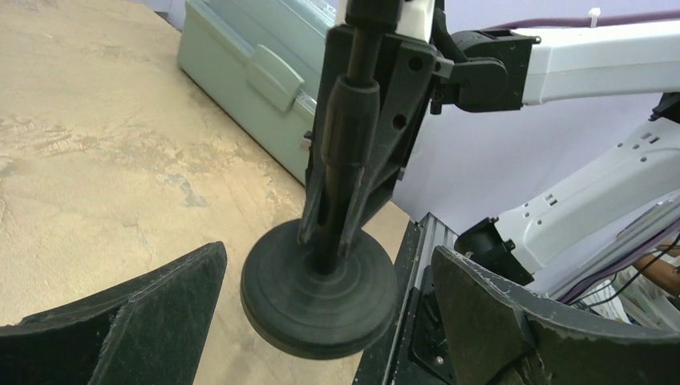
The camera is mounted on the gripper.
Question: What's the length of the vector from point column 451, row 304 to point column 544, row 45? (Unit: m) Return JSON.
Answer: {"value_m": 0.246}

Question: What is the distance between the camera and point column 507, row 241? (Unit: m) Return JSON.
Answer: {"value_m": 0.392}

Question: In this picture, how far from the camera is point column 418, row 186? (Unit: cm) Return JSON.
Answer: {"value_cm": 73.0}

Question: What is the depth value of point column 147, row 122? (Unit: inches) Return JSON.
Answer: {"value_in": 17.3}

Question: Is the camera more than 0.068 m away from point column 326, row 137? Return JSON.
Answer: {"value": true}

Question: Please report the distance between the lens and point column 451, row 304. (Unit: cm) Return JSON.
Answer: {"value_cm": 12.0}

